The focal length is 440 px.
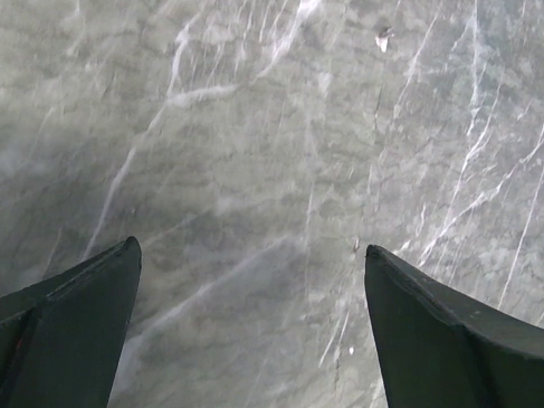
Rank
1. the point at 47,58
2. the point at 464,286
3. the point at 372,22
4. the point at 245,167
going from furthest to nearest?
the point at 464,286 → the point at 372,22 → the point at 245,167 → the point at 47,58

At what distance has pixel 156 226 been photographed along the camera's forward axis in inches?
6.21

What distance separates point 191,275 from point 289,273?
1.94 inches

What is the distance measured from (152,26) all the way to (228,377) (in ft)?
0.459

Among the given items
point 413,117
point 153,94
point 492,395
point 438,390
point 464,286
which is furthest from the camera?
point 464,286

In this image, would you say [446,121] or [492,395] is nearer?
[492,395]

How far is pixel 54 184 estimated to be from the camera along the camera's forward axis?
0.136 m

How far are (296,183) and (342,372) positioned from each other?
4.10 inches

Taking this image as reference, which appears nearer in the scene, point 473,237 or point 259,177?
point 259,177

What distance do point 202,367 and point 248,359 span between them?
0.022 m

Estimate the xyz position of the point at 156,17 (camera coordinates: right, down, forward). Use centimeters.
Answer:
(-4.0, -6.5, 15.0)

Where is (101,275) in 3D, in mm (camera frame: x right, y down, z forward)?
(-46, 19, 117)

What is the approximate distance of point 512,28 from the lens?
29.8 centimetres

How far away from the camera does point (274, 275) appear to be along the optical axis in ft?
0.633

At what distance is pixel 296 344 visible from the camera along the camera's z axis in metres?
0.205

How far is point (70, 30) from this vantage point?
0.439 feet

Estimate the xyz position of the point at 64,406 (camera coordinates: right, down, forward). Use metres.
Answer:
(-0.046, 0.045, 0.097)

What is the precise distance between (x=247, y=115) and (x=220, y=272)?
64mm

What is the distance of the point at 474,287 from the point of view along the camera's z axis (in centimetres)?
30.0

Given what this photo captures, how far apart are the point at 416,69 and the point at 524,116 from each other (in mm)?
136

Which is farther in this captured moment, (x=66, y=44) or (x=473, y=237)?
(x=473, y=237)

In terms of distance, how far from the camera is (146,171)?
153mm

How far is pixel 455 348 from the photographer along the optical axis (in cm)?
7.7
